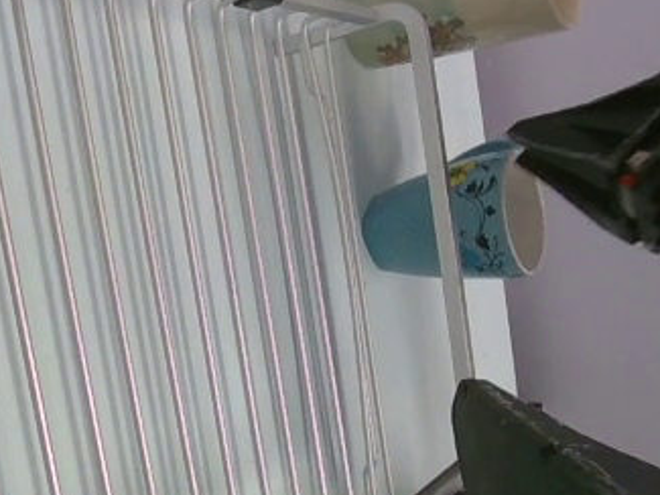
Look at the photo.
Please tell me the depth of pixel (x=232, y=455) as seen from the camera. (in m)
0.414
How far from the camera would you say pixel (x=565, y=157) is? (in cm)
46.0
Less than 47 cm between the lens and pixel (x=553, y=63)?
No.
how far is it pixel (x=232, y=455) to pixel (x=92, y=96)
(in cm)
19.7
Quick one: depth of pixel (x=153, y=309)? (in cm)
37.5
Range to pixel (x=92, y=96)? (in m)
0.357
